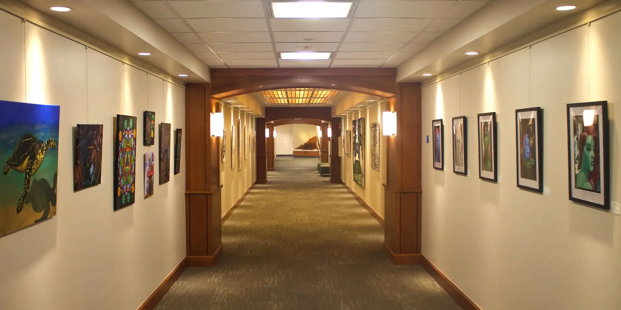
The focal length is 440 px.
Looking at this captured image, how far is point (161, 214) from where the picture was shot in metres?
5.51

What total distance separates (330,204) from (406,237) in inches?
233

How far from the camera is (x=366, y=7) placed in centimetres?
368

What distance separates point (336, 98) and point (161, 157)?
378 inches

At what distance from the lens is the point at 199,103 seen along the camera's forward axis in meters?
6.67

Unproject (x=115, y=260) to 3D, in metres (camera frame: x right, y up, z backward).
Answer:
(-1.81, -0.98, -4.11)

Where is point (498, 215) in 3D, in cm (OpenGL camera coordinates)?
(181, -58, -432)

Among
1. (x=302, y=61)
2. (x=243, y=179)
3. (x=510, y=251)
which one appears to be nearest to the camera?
(x=510, y=251)

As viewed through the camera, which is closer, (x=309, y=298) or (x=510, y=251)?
(x=510, y=251)

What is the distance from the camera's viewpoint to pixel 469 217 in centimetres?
507

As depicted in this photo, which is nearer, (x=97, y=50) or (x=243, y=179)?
(x=97, y=50)

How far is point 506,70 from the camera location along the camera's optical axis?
4090 mm

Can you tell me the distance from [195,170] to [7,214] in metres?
4.15

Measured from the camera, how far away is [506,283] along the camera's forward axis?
4142mm

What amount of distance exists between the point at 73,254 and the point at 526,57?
3.94 m

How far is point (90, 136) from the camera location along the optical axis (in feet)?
11.5

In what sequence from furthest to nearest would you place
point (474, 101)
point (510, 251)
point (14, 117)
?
1. point (474, 101)
2. point (510, 251)
3. point (14, 117)

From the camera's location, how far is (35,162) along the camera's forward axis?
2733 mm

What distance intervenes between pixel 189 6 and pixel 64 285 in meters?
2.33

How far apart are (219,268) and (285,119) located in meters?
12.6

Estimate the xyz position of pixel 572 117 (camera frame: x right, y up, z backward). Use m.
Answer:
(1.81, 0.26, -3.08)

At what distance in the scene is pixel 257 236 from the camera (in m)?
8.75

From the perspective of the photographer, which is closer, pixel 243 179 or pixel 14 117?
pixel 14 117
